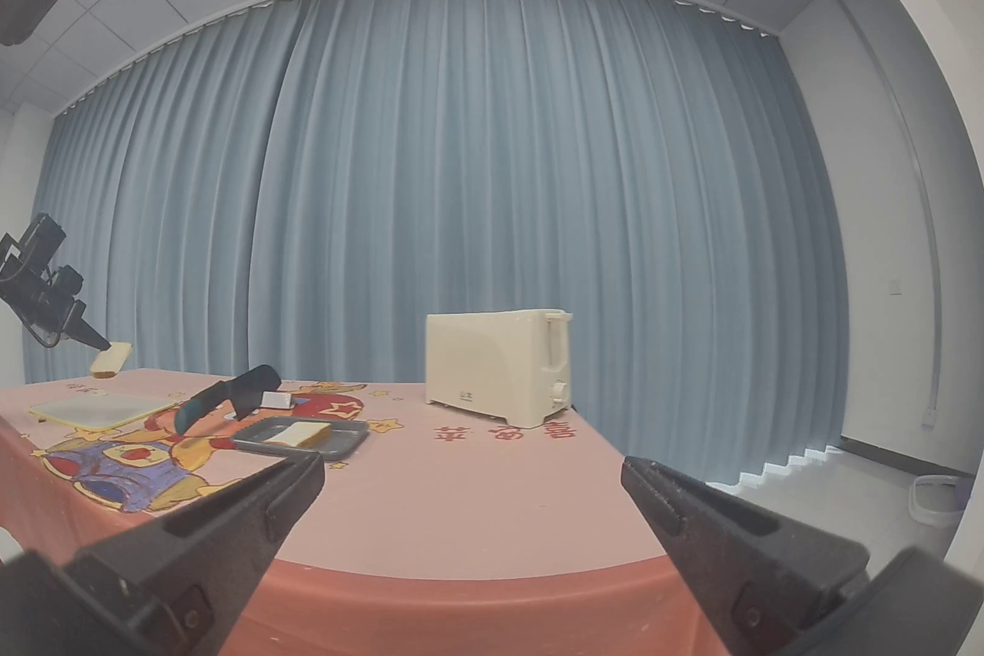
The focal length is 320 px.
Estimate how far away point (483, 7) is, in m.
1.29
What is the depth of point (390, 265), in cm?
121.7
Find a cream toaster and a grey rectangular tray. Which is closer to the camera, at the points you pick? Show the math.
Cream toaster: pixel (489, 363), depth ~ 45.0 cm
Grey rectangular tray: pixel (346, 436), depth ~ 37.5 cm
Compare the depths: 37.5 < 45.0
Closer: grey rectangular tray
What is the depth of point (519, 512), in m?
0.22
